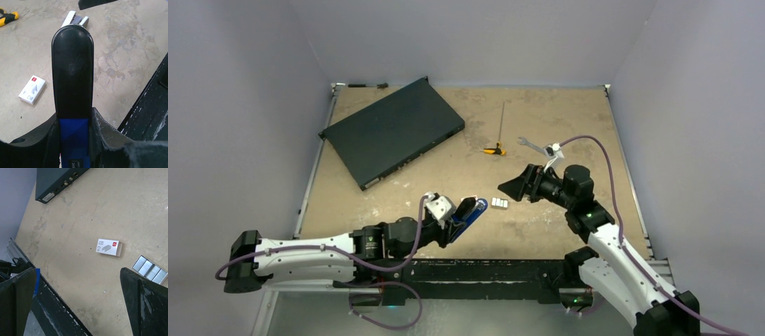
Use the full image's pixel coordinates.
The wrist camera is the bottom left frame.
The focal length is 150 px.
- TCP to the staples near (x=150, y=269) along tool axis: 5.8 centimetres.
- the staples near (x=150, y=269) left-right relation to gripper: Right.
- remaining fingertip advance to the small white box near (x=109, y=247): 12.8 centimetres.
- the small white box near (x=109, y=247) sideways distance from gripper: Right: 6.3 centimetres.
